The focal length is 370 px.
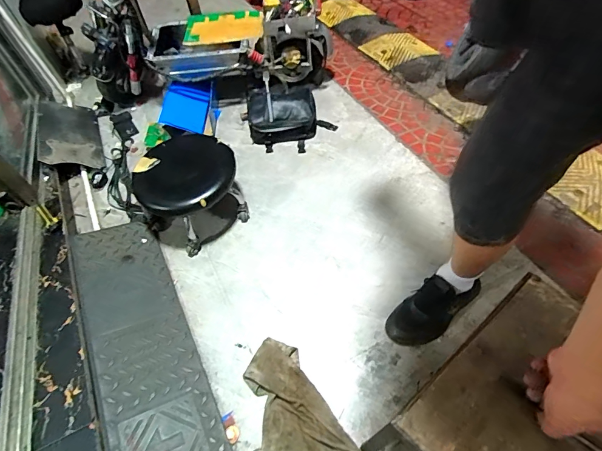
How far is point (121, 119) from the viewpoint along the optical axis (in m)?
1.544

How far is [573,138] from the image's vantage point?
0.453m

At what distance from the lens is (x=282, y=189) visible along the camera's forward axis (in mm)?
1260

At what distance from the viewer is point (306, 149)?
137.2 centimetres

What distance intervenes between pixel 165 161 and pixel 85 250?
374mm

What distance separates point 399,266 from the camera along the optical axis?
1.085 metres

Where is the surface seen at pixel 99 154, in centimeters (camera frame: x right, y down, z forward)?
(-82.4, -29.1, 141.9)

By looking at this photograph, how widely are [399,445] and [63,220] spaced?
1.182 meters

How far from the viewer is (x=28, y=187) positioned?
1.215 meters

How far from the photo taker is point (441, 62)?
167.8 centimetres

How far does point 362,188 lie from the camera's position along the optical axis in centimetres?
124.7

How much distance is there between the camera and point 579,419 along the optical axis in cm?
43.7

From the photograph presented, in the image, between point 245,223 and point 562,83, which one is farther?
point 245,223

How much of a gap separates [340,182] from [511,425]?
87.0 cm

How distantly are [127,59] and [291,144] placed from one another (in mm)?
745

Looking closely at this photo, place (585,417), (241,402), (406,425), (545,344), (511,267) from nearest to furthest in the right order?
(585,417) → (406,425) → (545,344) → (241,402) → (511,267)

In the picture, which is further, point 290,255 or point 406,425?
point 290,255

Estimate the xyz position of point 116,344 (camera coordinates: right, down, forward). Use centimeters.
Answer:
(-48.9, 31.4, 92.3)

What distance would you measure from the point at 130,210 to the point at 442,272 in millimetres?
1002

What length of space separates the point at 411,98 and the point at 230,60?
0.736 meters

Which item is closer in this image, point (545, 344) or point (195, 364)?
point (545, 344)

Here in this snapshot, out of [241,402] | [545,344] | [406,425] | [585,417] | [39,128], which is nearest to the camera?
[585,417]

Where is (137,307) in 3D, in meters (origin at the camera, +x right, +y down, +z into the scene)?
(-0.470, 0.234, 1.006)
